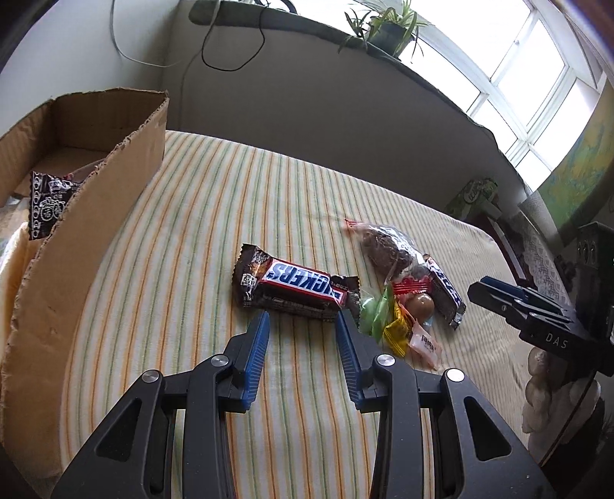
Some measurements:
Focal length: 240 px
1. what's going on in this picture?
a black gripper is reaching toward a snickers bar on a striped cloth, with a pile of wrapped sweets beside it, a cardboard box on the left and another robot gripper on the right.
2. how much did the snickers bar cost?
i can't tell its price from the photo.
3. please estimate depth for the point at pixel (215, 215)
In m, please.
0.163
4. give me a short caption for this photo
robot gripper reaching for candy
